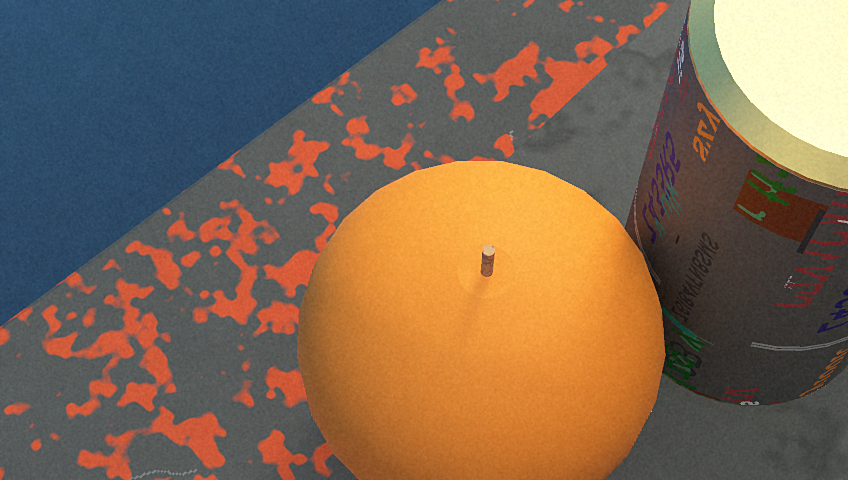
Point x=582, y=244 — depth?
29.7 cm
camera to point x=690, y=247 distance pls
29.9 cm
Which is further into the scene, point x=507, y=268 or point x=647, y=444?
point x=647, y=444
